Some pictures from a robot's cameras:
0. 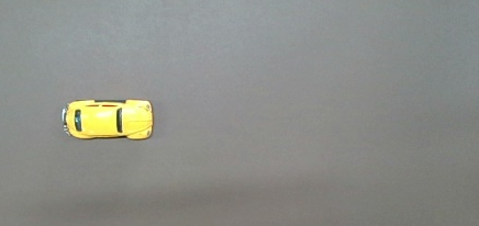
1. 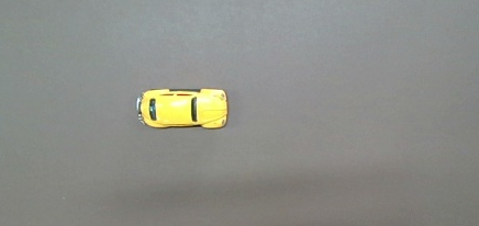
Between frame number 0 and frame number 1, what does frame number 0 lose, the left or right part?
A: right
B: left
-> B: left
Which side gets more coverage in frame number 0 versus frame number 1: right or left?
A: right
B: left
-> A: right
